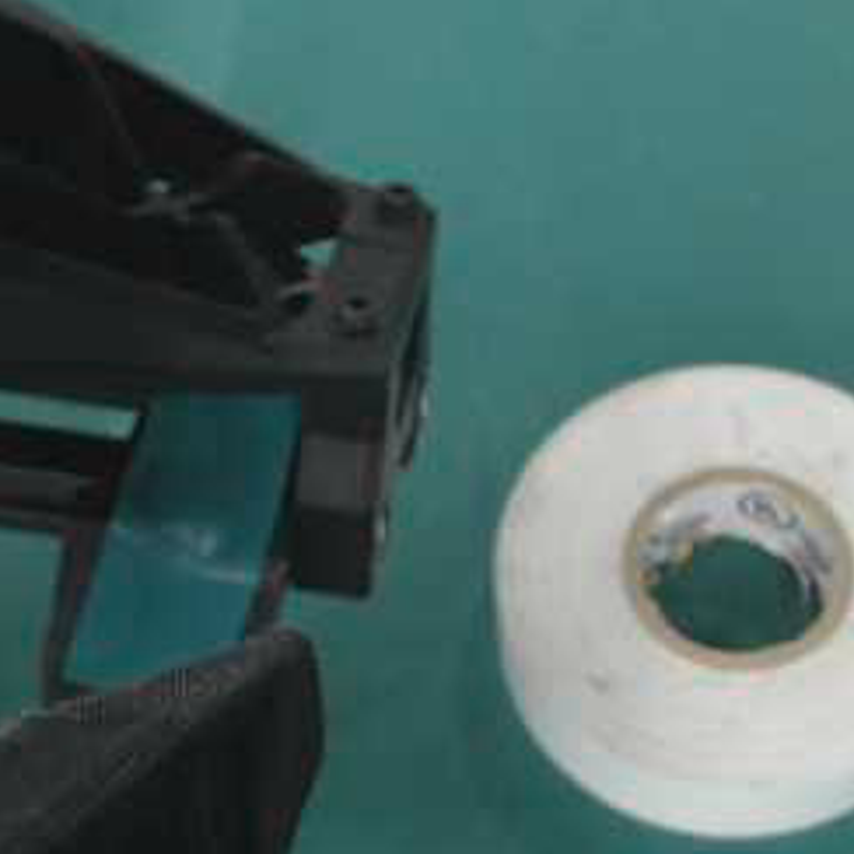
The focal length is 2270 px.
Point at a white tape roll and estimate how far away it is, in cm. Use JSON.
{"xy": [698, 740], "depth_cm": 33.5}
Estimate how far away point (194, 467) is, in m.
0.254
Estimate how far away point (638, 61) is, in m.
0.414
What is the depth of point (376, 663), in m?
0.354
